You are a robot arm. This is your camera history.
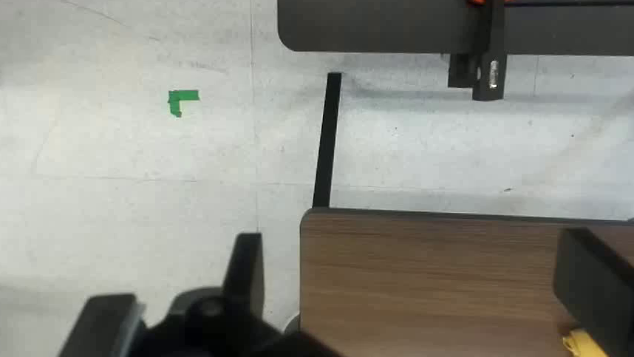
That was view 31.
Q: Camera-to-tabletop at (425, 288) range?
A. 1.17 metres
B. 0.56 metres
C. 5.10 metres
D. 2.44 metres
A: B.
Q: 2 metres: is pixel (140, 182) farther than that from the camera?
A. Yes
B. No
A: B.
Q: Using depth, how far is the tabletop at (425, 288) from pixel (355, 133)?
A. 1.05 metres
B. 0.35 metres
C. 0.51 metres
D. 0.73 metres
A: D.
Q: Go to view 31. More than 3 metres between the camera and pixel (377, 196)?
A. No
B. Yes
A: A.
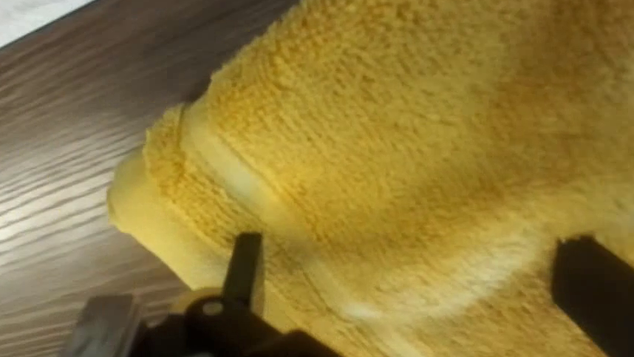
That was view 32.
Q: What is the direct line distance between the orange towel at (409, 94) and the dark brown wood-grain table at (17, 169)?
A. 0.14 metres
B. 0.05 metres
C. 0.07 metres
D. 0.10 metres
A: A.
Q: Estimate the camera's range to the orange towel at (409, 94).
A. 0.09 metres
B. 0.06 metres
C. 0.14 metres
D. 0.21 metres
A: C.
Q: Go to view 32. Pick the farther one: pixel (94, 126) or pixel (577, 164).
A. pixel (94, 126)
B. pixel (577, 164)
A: A.
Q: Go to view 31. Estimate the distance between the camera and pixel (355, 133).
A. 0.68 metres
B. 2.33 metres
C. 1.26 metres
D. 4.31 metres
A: C.
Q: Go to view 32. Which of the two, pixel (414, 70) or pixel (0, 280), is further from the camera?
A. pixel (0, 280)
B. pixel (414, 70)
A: A.
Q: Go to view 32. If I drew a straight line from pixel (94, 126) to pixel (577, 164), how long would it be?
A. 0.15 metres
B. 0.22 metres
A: A.
